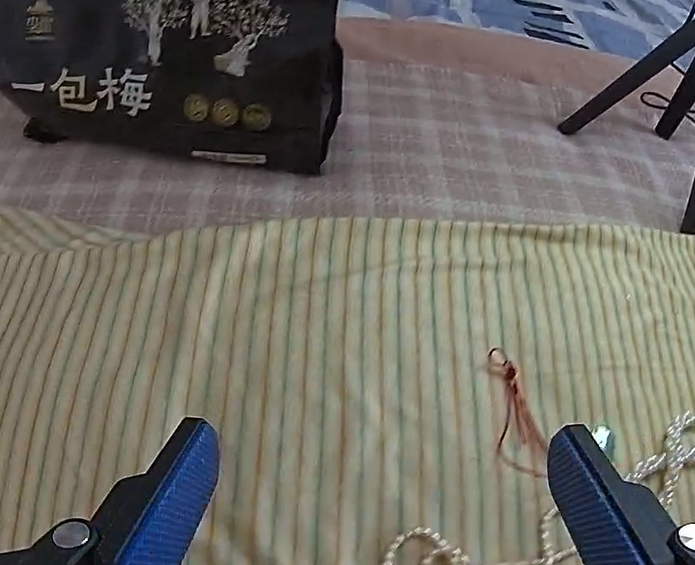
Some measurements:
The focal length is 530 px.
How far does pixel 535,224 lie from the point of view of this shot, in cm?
32.1 cm
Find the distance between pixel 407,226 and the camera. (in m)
0.301 m
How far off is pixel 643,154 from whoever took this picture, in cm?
38.7 cm
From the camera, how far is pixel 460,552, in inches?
8.0 in
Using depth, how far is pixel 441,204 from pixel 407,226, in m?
0.035 m
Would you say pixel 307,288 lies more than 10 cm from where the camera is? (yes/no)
yes
